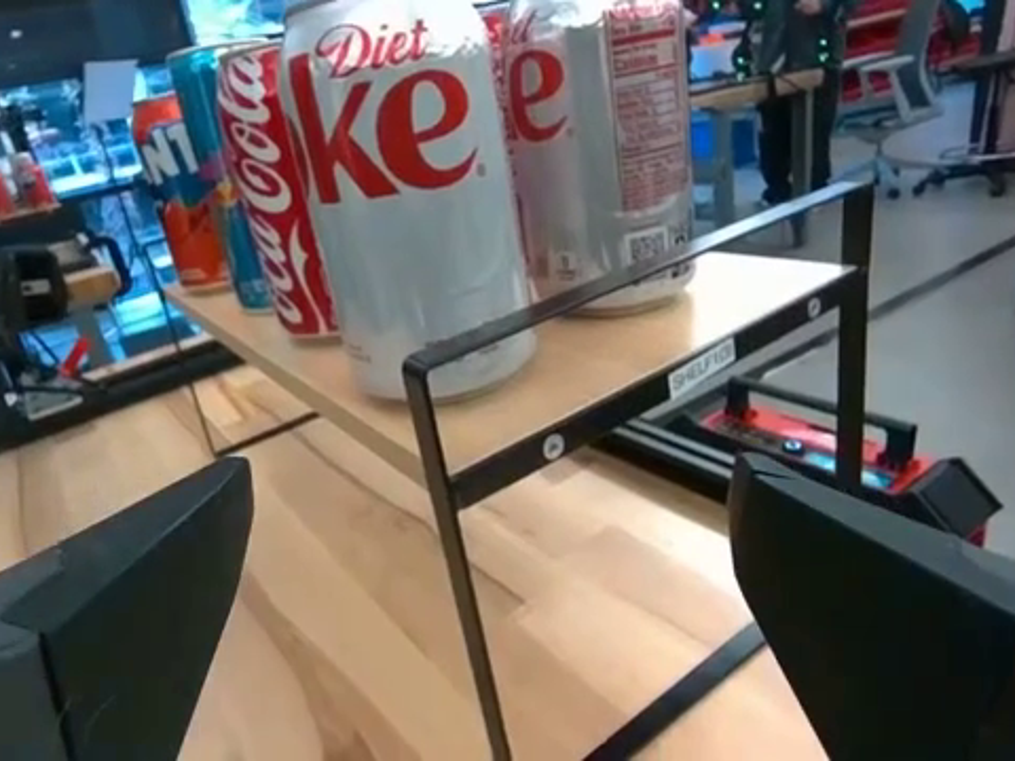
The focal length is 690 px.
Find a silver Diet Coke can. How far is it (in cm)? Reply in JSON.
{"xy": [407, 191], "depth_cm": 20.6}
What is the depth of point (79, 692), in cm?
6.3
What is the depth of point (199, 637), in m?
0.088
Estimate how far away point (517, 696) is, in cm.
29.3
